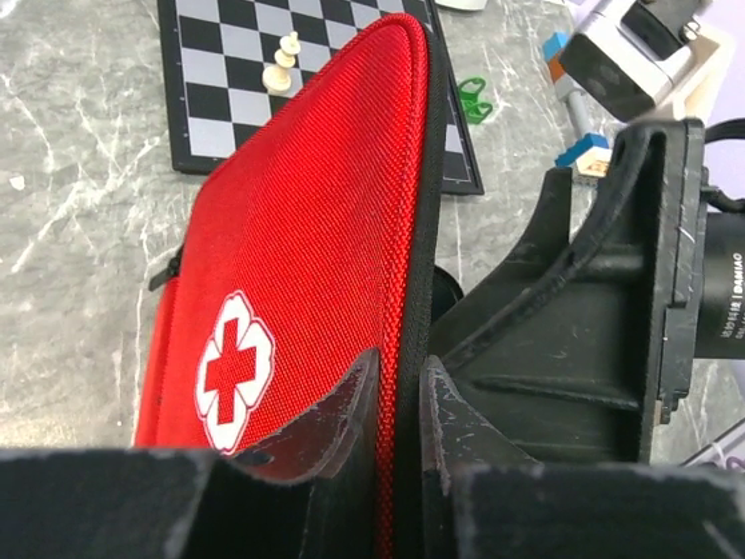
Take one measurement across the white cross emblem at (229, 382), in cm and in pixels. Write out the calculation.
Actual span: about 5.2 cm
Edge pixels: (207, 437), (257, 316)
Apparent span = sqrt((257 - 207)^2 + (437 - 316)^2) = 131 px
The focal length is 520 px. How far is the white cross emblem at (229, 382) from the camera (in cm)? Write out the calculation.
Distance from the camera = focal length * actual span / apparent span = 520 * 5.2 / 131 = 20.6 cm
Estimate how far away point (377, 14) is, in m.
0.585
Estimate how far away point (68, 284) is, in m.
0.369
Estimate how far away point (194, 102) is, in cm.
44.1
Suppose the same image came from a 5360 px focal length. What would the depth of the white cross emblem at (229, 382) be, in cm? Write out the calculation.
Distance from the camera = focal length * actual span / apparent span = 5360 * 5.2 / 131 = 212.8 cm
